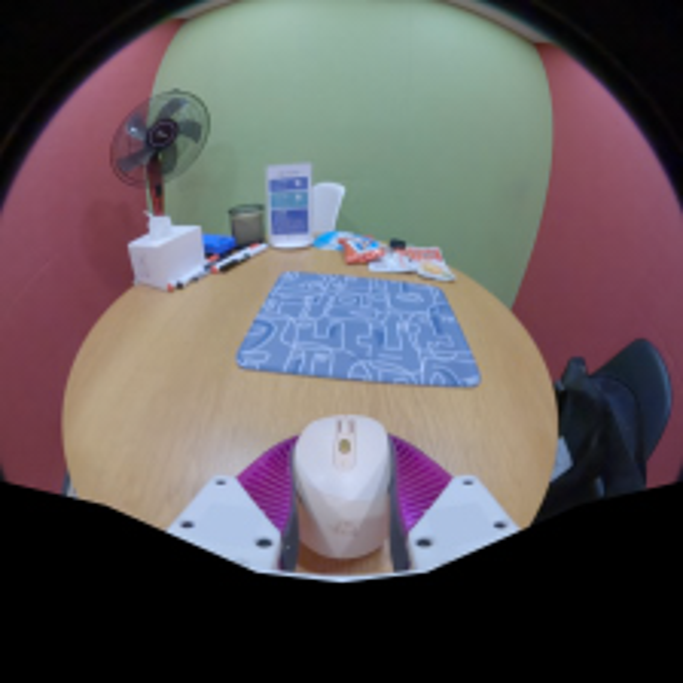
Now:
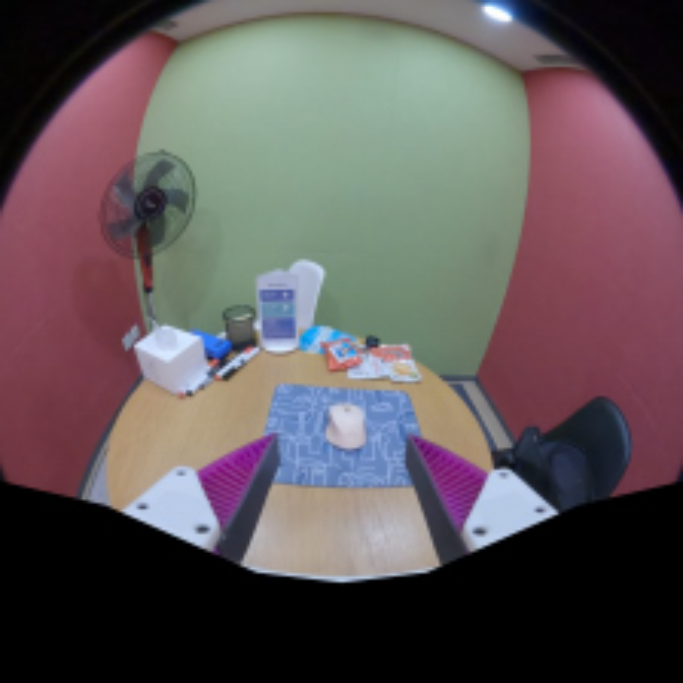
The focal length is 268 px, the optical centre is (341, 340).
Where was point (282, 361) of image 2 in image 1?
[292, 256]
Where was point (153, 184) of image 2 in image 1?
[166, 117]
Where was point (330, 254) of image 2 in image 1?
[352, 180]
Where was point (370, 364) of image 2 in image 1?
[395, 259]
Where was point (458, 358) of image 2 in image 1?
hidden
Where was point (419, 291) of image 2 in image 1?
[447, 223]
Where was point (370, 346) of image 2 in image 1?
[395, 247]
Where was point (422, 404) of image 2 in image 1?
[458, 301]
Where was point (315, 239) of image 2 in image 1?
[336, 165]
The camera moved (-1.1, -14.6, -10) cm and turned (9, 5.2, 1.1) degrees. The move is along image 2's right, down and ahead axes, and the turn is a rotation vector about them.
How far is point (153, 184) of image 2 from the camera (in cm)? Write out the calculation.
In image 1: (166, 117)
Lens distortion: too large to triangulate
Depth ≈ 69.5 cm
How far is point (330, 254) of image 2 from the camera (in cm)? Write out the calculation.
In image 1: (352, 180)
Lens distortion: too large to triangulate
Depth ≈ 136.9 cm
